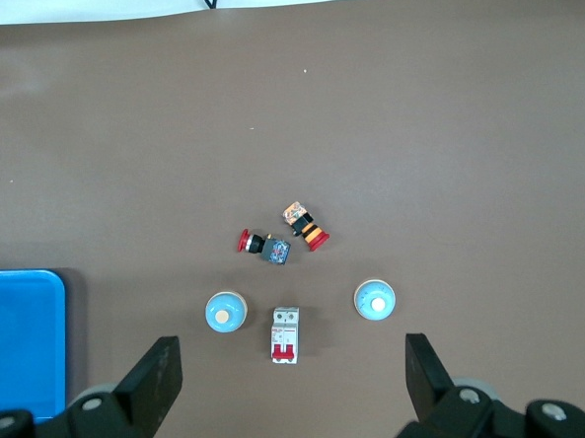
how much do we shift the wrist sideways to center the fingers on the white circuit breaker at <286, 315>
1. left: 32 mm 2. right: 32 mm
1
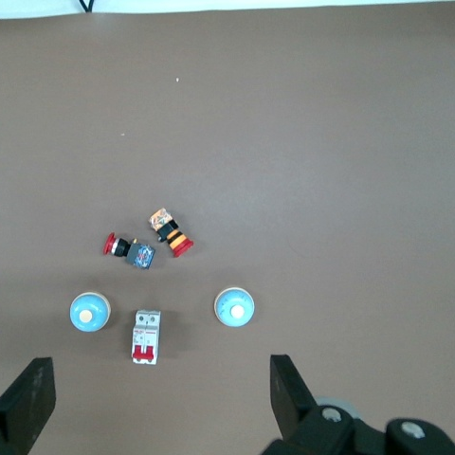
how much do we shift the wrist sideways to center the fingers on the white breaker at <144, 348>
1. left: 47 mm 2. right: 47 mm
1
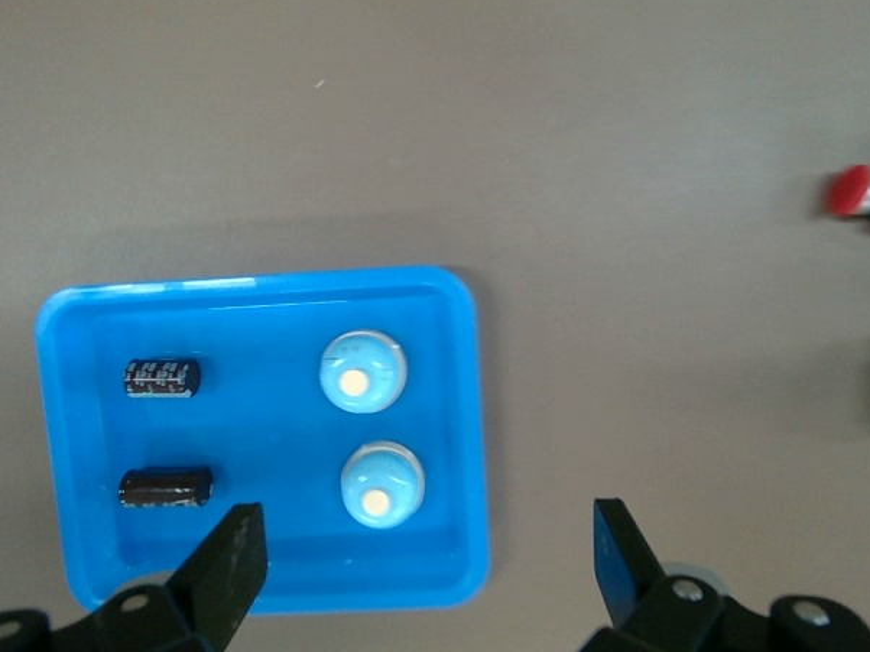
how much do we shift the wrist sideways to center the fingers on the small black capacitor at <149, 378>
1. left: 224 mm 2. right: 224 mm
1
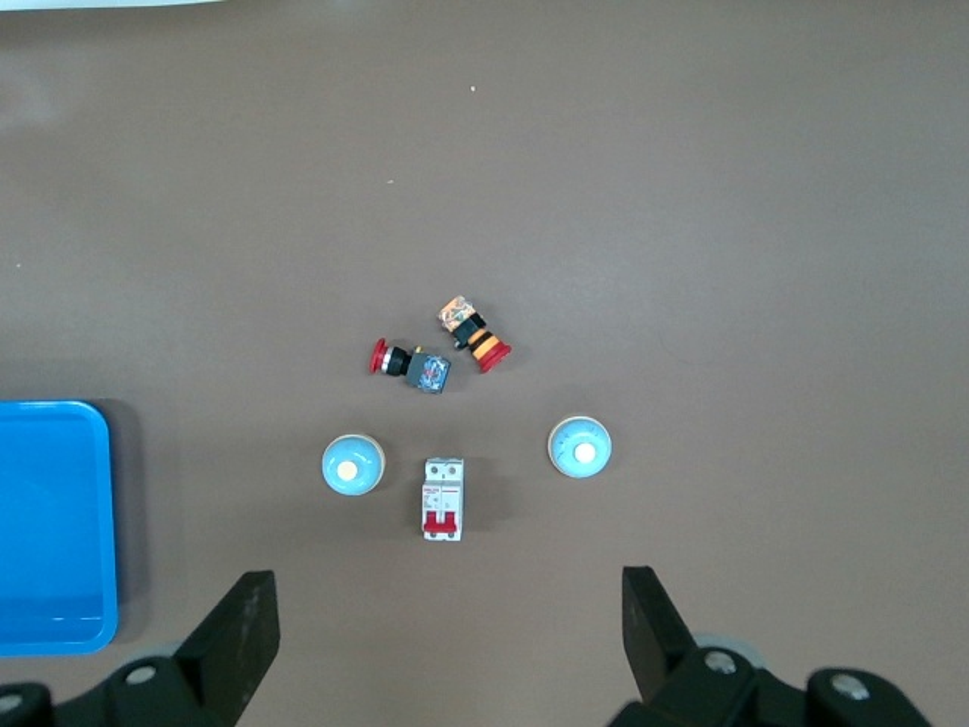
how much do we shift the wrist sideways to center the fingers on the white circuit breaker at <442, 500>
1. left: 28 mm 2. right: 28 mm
1
